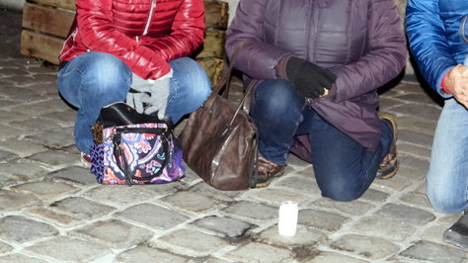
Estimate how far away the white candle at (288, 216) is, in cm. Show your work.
Edge pixels: (289, 200), (286, 237)
Physical span ≈ 16.1 cm
Span in the image = √((289 - 286)² + (237 - 200)²) = 37 px
Focal length ≈ 840 px
Depth = focal length · physical span / span in the image = 840 · 16.1 / 37 = 365.5 cm
